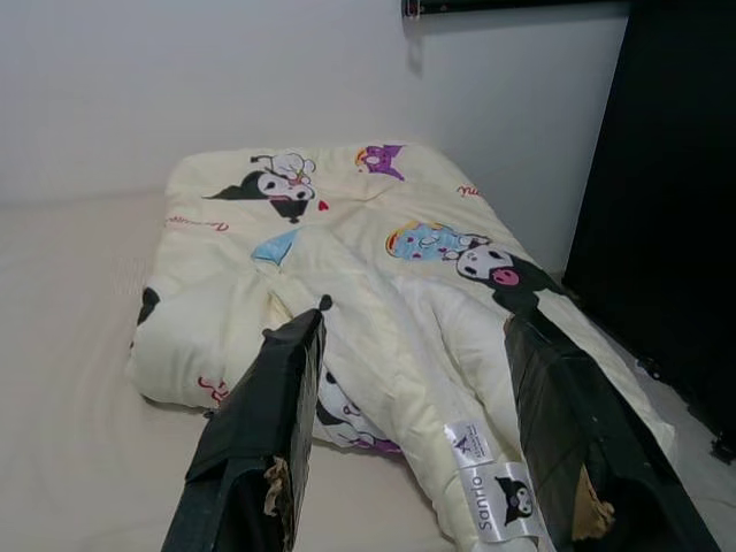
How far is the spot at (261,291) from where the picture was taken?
~0.550 m
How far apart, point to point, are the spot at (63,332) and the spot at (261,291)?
~0.332 m
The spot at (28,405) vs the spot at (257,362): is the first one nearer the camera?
no
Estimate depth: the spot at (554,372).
~0.080 m
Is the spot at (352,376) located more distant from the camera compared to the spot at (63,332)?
no
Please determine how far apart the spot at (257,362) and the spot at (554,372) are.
~0.052 m
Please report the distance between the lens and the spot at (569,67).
~1.046 m
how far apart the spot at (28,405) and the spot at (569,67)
~1.172 m
